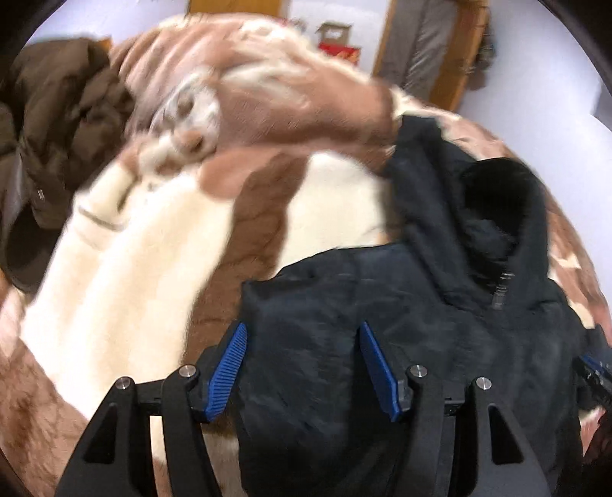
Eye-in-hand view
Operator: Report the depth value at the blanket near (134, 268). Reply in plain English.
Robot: The depth is 177 mm.
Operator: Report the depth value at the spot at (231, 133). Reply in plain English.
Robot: It's about 300 mm away.
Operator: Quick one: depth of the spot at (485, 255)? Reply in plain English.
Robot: Close to 188 mm.
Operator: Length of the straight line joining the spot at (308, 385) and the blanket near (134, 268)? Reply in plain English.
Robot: ~182 mm
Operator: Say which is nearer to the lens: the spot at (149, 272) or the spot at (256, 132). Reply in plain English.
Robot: Pretty sure it's the spot at (149, 272).
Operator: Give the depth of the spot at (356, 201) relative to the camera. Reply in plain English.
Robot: 269 mm, roughly.
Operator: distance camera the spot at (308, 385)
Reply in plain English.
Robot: Estimated at 106 mm.
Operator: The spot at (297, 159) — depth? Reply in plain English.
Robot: 281 mm or so.
